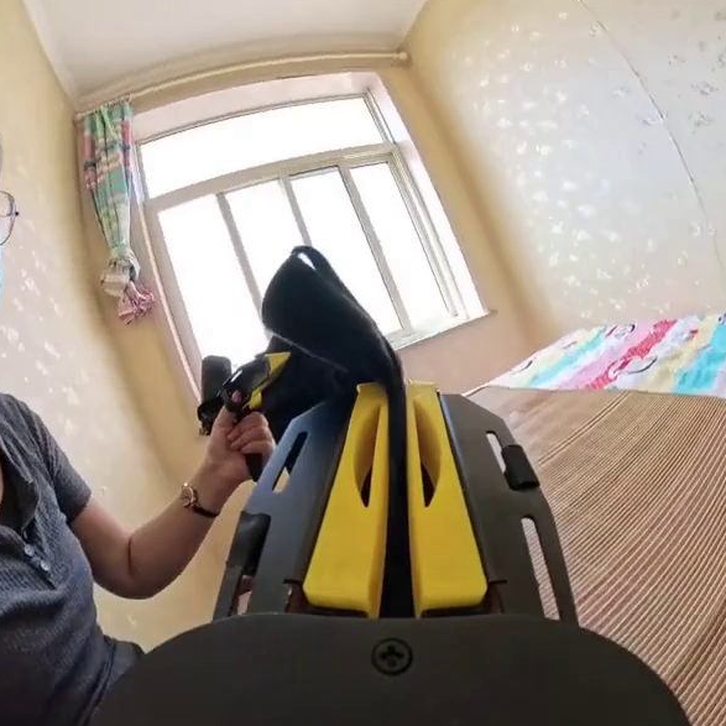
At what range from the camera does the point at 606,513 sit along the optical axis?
0.458 meters

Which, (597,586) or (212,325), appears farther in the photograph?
(212,325)

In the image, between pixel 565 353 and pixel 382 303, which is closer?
pixel 565 353

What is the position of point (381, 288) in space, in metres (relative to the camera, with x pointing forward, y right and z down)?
(2.172, 0.114, -0.471)

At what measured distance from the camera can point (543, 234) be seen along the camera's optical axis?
5.753 ft

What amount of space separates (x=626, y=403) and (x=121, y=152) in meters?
2.534

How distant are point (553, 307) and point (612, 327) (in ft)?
1.446

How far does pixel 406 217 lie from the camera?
228.1 centimetres

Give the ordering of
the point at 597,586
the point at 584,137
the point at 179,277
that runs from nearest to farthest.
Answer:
1. the point at 597,586
2. the point at 584,137
3. the point at 179,277

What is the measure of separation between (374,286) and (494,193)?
0.985 metres

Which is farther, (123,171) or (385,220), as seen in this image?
(385,220)

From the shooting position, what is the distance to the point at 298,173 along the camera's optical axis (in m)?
2.098

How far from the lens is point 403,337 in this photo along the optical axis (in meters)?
2.098

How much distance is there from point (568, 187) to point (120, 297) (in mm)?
2327

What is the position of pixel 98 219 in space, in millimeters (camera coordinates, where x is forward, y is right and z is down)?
(1490, -1431, -789)

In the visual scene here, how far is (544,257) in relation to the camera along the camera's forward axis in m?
1.805

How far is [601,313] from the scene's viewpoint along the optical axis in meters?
1.547

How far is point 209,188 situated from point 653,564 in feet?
8.224

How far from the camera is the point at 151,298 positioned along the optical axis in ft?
5.287

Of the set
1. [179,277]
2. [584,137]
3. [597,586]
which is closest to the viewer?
[597,586]

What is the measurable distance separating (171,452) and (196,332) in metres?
0.664

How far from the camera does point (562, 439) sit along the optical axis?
0.765 meters

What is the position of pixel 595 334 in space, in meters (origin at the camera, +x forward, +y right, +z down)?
(1.476, 1.144, -0.160)
